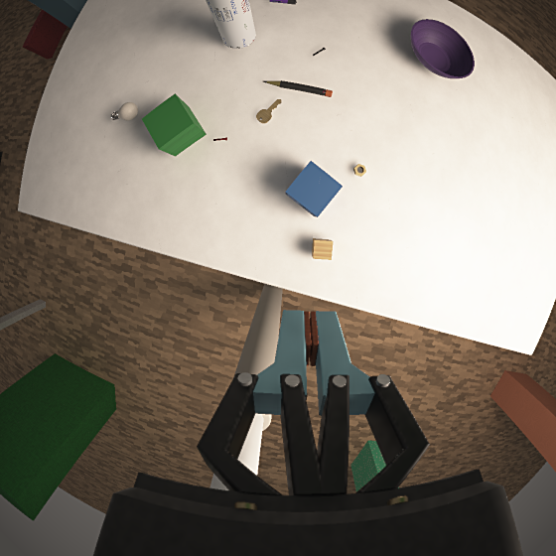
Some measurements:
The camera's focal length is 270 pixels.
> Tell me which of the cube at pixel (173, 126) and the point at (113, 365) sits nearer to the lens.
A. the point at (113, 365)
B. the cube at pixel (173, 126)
B
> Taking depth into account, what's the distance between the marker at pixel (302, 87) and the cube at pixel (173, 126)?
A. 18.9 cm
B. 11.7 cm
A
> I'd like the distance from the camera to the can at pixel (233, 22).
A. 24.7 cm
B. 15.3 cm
A
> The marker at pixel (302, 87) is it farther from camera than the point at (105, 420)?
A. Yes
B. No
B
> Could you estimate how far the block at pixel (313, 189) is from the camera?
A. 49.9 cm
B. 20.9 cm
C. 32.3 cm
C
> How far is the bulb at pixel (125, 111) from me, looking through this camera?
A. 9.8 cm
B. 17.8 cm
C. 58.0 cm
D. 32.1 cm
D
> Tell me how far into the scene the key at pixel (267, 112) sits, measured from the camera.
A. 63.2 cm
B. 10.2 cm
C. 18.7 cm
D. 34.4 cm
D
